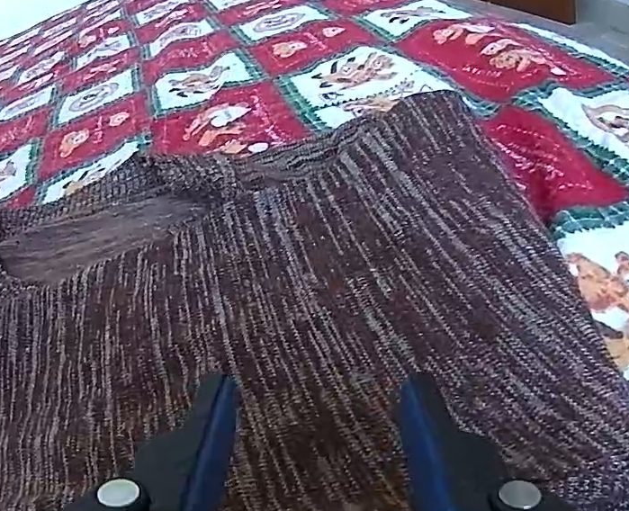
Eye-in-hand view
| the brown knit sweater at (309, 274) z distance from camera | 19cm |
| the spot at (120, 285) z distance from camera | 21cm |
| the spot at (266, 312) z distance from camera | 18cm |
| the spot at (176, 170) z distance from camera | 26cm |
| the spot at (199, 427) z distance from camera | 9cm |
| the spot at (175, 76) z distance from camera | 45cm |
